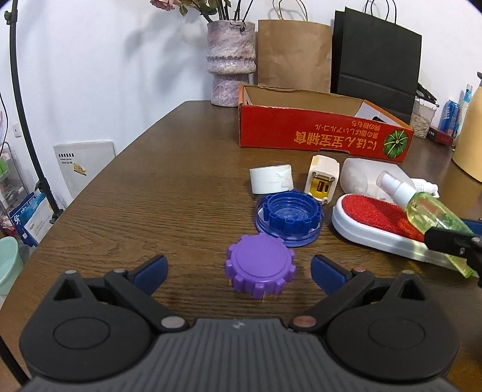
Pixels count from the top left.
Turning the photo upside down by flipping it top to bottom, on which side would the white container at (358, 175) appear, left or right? right
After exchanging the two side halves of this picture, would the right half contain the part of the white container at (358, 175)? no
